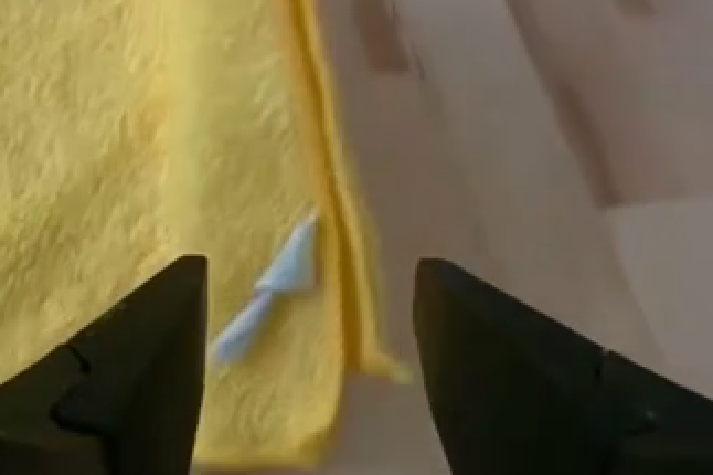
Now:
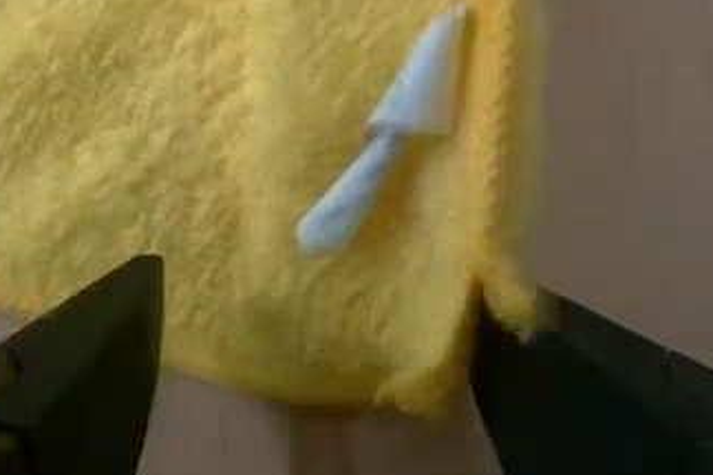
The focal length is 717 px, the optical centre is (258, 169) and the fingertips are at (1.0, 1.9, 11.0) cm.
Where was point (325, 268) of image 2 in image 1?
[225, 377]
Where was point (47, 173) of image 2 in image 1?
[26, 323]
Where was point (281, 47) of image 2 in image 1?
[191, 235]
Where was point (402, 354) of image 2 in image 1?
[281, 430]
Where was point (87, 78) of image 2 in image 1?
[48, 252]
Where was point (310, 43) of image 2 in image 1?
[210, 231]
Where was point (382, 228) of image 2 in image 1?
[264, 350]
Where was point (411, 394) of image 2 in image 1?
[297, 453]
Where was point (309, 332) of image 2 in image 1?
[213, 421]
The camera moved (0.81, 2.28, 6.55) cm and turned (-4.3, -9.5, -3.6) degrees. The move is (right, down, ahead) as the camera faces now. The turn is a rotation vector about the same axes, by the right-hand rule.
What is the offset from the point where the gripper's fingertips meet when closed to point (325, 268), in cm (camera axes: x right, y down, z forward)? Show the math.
Match in image 1: (225, 377)
Lens distortion: small
Without the rotation = (225, 377) rotated by (4.3, 9.5, 3.6) degrees = (333, 322)
Shift in y = 322 - 268 = 54 px
Pixels from centre = 322 - 169 = 153 px
Depth = (focal length * move down - pixels from centre * move ahead) / shift = (717 * 2.28 - 153 * 6.55) / 54 = (1634.76 - 1002.15) / 54 = 632.61 / 54 = 11.7 cm
Right of the camera = (x - centre x) * depth / focal length = (325 - 258) * 11.7 / 717 = 1.1 cm
Down from the camera = (y - centre y) * depth / focal length = (268 - 169) * 11.7 / 717 = 1.6 cm
From the fingertips = (right, down, depth) - fingertips = (1.1, 1.6, 11.7) - (1.0, 1.9, 11.0) = (0.1, -0.3, 0.7) cm
If I closed now, would that point be between the fingertips? maybe
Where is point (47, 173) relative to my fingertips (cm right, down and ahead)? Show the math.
Match in image 1: (26, 323)
Lens distortion: small
Without the rotation = (26, 323) rotated by (4.3, 9.5, 3.6) degrees = (147, 252)
Shift in x = 147 - 47 = 100 px
Pixels from centre = 147 - 258 = -111 px
Depth = (focal length * move right - pixels from centre * move ahead) / shift = (717 * 0.81 - (-111) * 6.55) / 100 = (580.77 - (-727.05)) / 100 = 1307.82 / 100 = 13.1 cm
Right of the camera = (x - centre x) * depth / focal length = (47 - 258) * 13.1 / 717 = -3.9 cm
Down from the camera = (y - centre y) * depth / focal length = (173 - 169) * 13.1 / 717 = 0.1 cm
From the fingertips = (right, down, depth) - fingertips = (-3.9, 0.1, 13.1) - (1.0, 1.9, 11.0) = (-4.9, -1.8, 2.1) cm
If I closed now, would that point be between the fingertips? no
